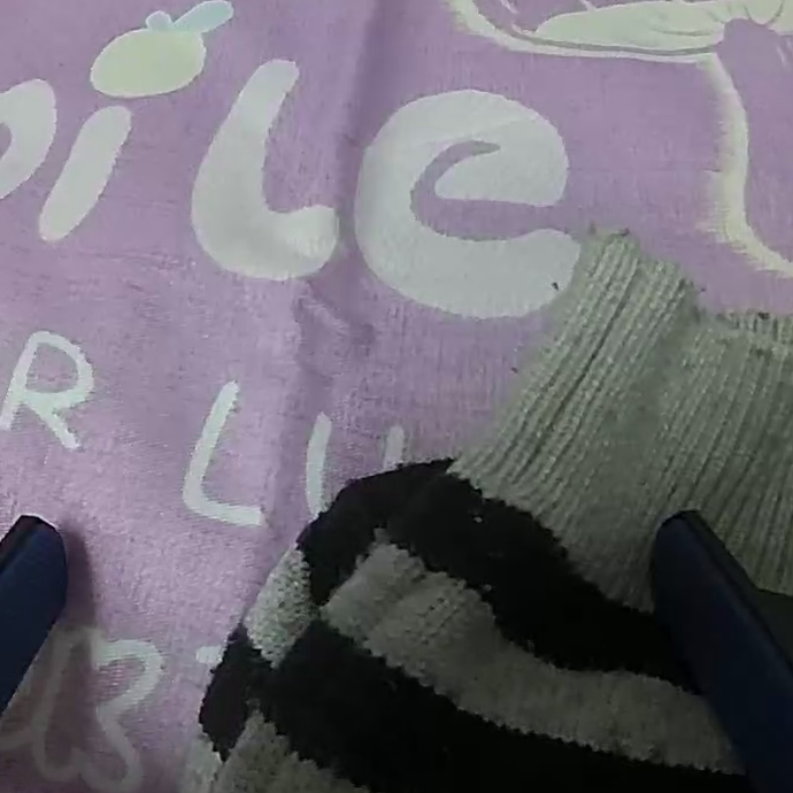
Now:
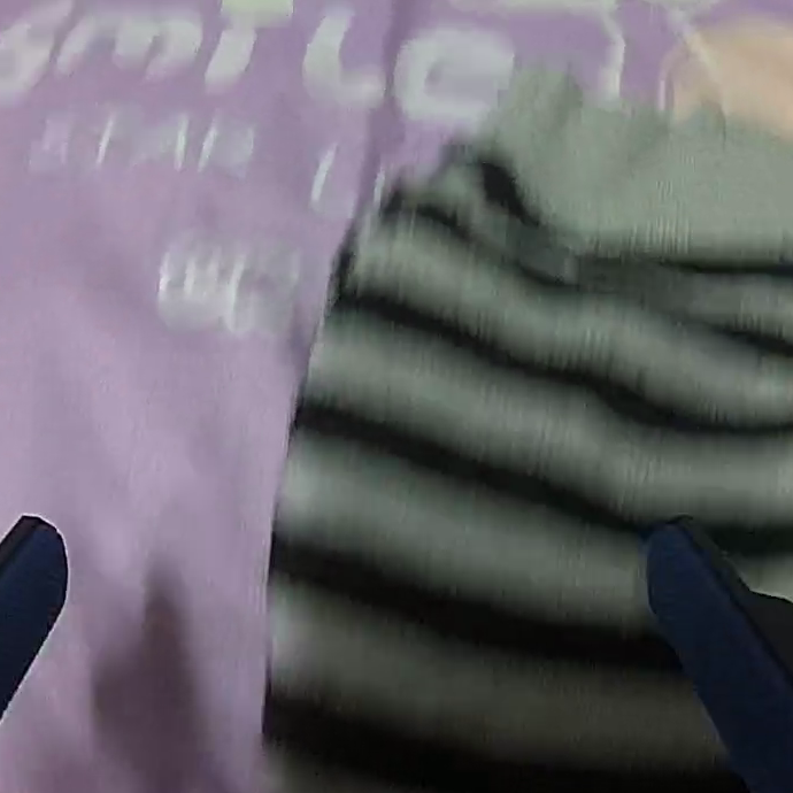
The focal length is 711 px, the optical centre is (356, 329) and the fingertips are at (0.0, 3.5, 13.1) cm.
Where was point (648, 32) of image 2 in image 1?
[776, 85]
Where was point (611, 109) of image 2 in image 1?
[745, 302]
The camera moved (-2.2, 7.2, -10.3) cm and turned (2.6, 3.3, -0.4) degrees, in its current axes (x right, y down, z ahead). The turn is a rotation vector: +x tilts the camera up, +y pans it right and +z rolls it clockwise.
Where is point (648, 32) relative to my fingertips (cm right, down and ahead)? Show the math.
In image 1: (776, 85)
Lens distortion: too large to triangulate
Estimated depth ≈ 27.1 cm
Right of the camera ≈ 12.7 cm
Down from the camera ≈ -12.9 cm
Offset = (right, down, depth) - fingertips = (12.7, -12.9, 27.1) - (0.0, 3.5, 13.1) = (12.7, -16.4, 14.0) cm
Would closing now pinch that exact spot? no
